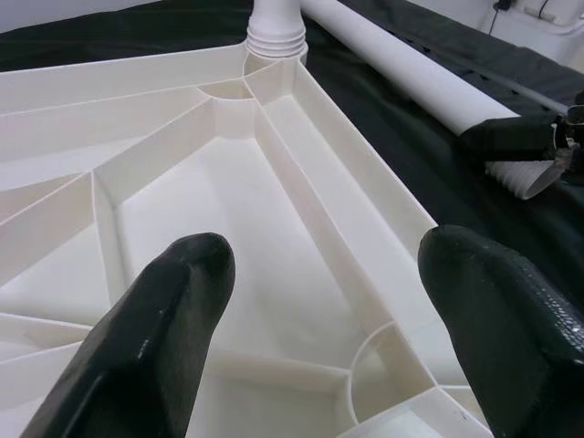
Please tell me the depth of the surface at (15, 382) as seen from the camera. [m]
0.140 m.
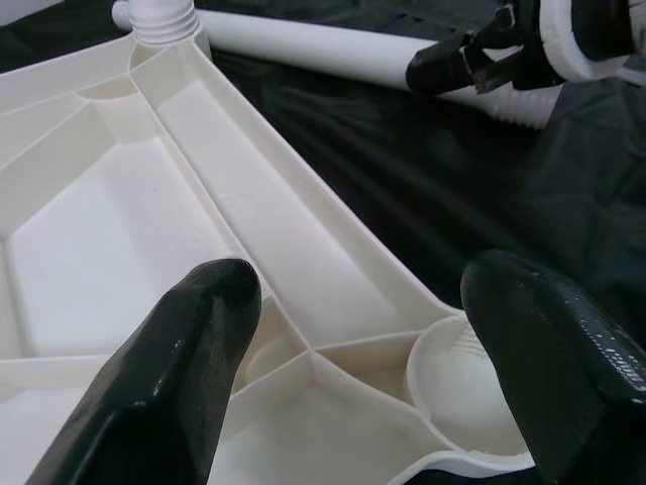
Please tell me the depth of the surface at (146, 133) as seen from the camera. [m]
0.271 m.
